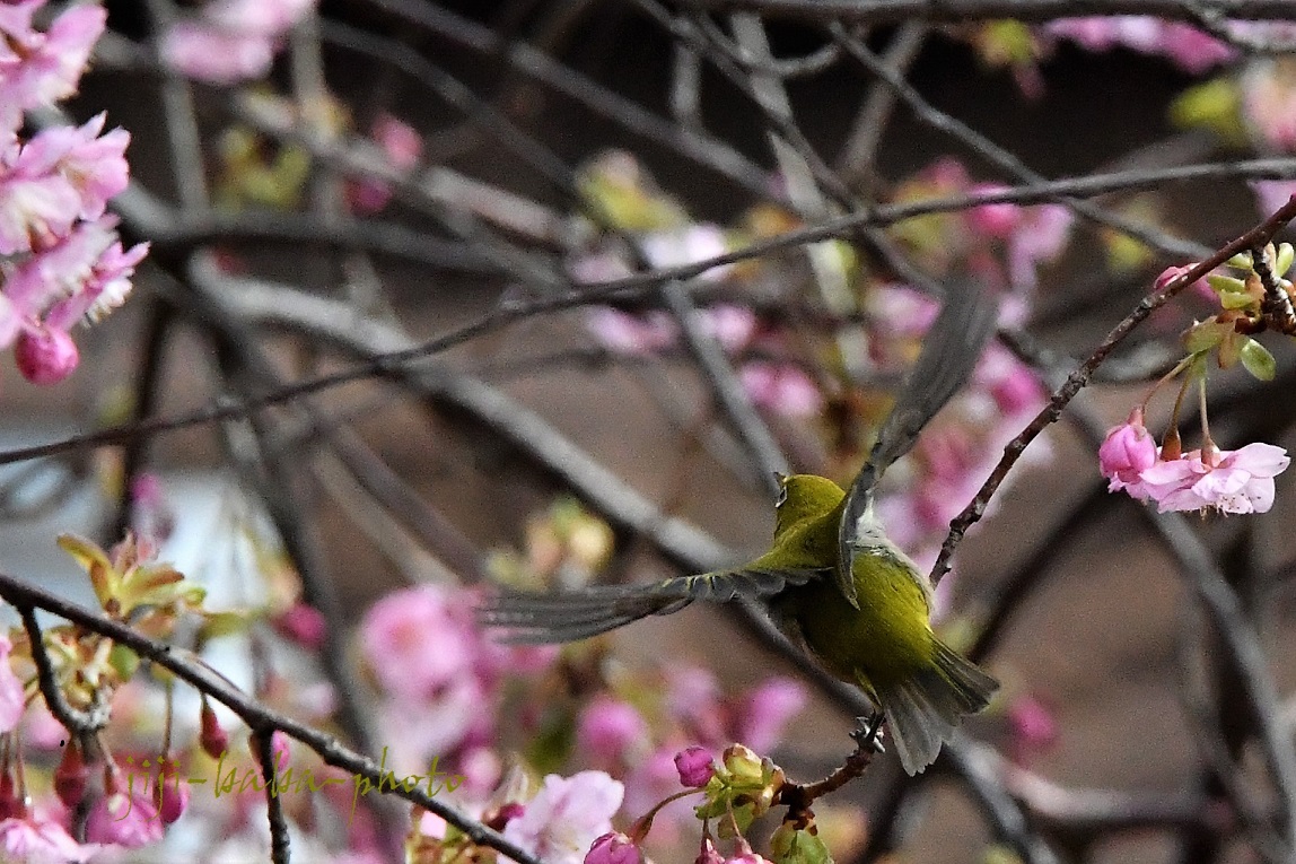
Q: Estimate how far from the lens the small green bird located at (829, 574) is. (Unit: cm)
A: It's about 63.2 centimeters away.
